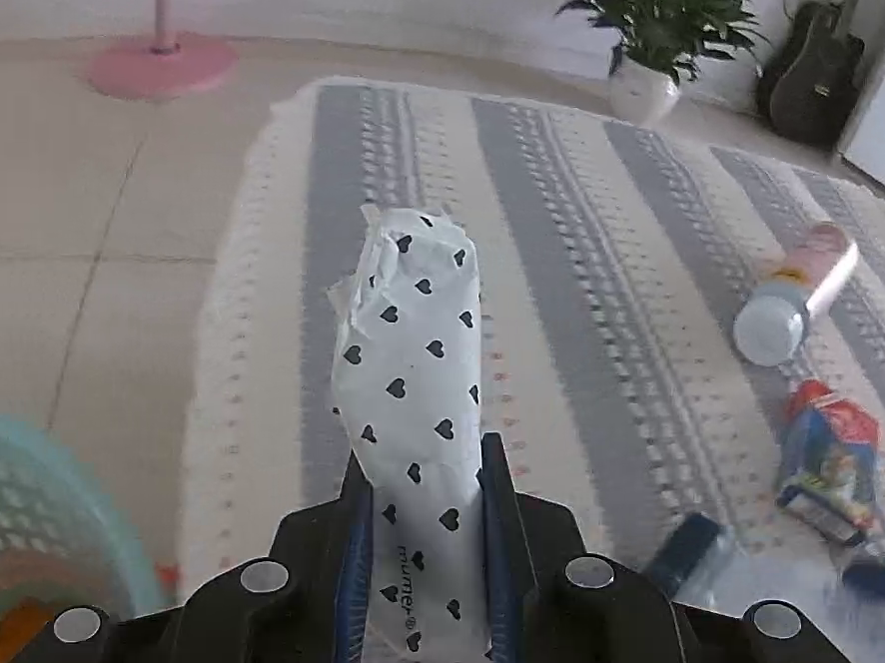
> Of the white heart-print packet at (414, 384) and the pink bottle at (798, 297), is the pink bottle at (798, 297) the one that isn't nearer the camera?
Yes
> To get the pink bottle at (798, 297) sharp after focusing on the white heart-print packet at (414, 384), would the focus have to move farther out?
Yes
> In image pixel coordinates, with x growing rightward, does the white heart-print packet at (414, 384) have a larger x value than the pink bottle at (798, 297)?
No
